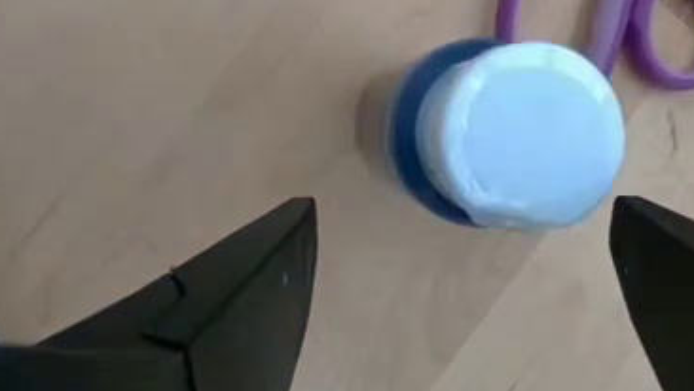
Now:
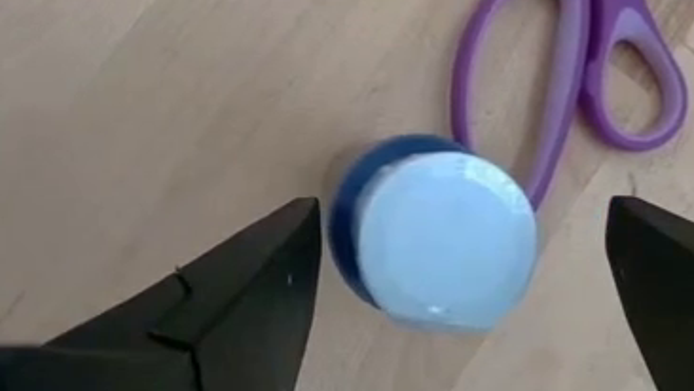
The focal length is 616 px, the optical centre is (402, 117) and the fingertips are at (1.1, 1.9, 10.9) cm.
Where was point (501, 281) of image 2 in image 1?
[586, 185]
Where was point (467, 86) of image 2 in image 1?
[513, 13]
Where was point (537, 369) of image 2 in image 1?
[567, 307]
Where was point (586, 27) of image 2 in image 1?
out of view
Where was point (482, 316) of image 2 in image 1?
[562, 215]
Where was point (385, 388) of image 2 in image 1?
[415, 318]
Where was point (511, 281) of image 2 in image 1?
[595, 186]
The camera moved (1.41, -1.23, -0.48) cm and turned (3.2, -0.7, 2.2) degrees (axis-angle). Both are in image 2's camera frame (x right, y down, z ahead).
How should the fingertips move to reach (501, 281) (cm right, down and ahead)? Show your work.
In image 1: (586, 185)
Lens distortion: small
Corrected for the turn = (586, 185) rotated by (-3.2, 0.7, -2.2) degrees = (599, 213)
Parallax in x = 599 − 501 = 98 px
Pixels from centre = 599 − 402 = 197 px
Depth = (focal length × move right − pixels from centre × move ahead) ÷ parallax = (616 × 1.41 − 197 × (-0.48)) ÷ 98 = (868.56 − (-94.56)) ÷ 98 = 963.12 ÷ 98 = 9.8 cm
Right of the camera = (x − centre x) × depth ÷ focal length = (501 − 402) × 9.8 ÷ 616 = 1.6 cm
Down from the camera = (y − centre y) × depth ÷ focal length = (281 − 117) × 9.8 ÷ 616 = 2.6 cm
Offset = (right, down, depth) − fingertips = (1.6, 2.6, 9.8) − (1.1, 1.9, 10.9) = (0.5, 0.7, -1.1) cm
Between the fingers? yes
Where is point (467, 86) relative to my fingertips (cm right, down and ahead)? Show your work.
In image 1: (513, 13)
Lens distortion: small
Corrected for the turn = (513, 13) rotated by (-3.2, 0.7, -2.2) degrees = (516, 44)
Parallax in x = 516 − 467 = 49 px
Pixels from centre = 516 − 402 = 114 px
Depth = (focal length × move right − pixels from centre × move ahead) ÷ parallax = (616 × 1.41 − 114 × (-0.48)) ÷ 49 = (868.56 − (-54.72)) ÷ 49 = 923.28 ÷ 49 = 18.8 cm
Right of the camera = (x − centre x) × depth ÷ focal length = (467 − 402) × 18.8 ÷ 616 = 2.0 cm
Down from the camera = (y − centre y) × depth ÷ focal length = (86 − 117) × 18.8 ÷ 616 = -0.9 cm
Offset = (right, down, depth) − fingertips = (2.0, -0.9, 18.8) − (1.1, 1.9, 10.9) = (0.9, -2.8, 7.9) cm
Between the fingers? no
